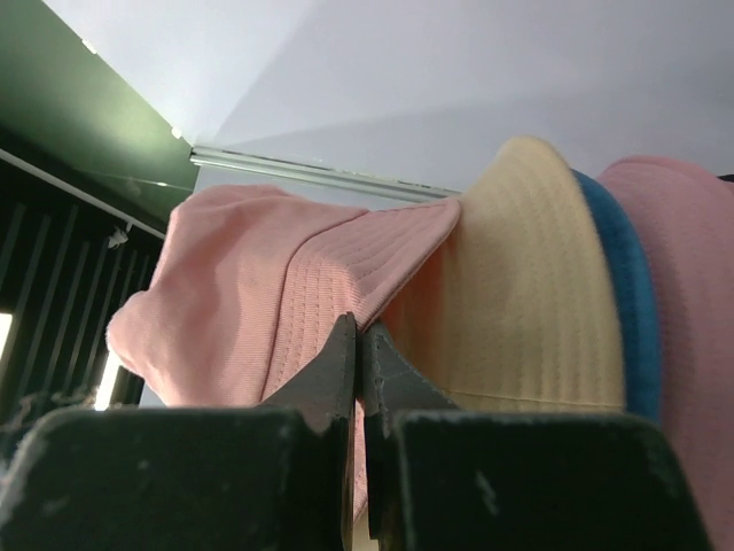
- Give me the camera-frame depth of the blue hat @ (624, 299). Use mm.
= 155
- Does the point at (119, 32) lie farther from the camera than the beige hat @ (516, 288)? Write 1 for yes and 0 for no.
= 1
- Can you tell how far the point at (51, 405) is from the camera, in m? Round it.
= 2.22
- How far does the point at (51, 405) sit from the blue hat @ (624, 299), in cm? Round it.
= 273
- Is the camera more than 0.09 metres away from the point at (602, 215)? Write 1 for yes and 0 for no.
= 1
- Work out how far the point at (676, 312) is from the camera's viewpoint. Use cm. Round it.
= 16
